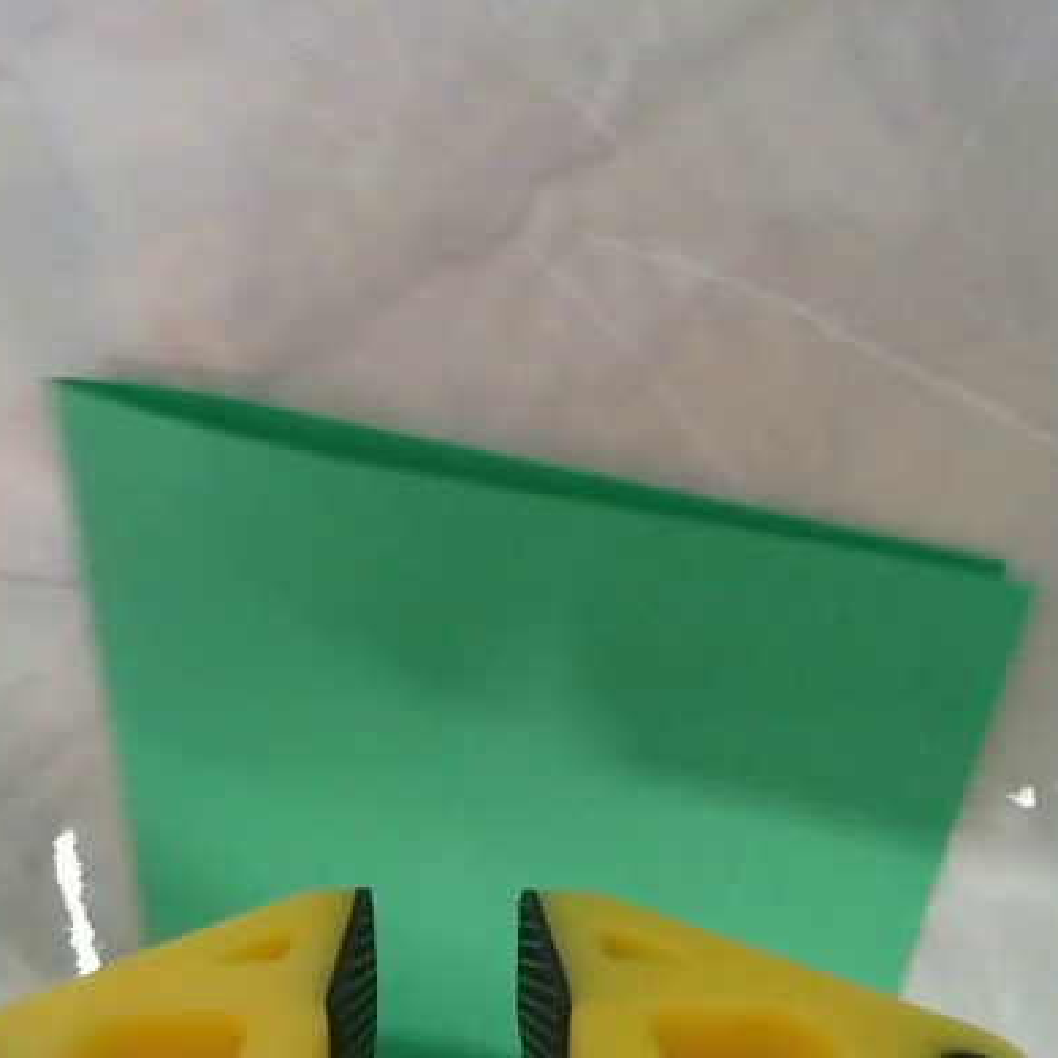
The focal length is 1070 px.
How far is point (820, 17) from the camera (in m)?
0.072
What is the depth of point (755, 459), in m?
0.088
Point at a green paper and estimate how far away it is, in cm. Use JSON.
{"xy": [438, 674], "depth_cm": 11.3}
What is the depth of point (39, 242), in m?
0.112
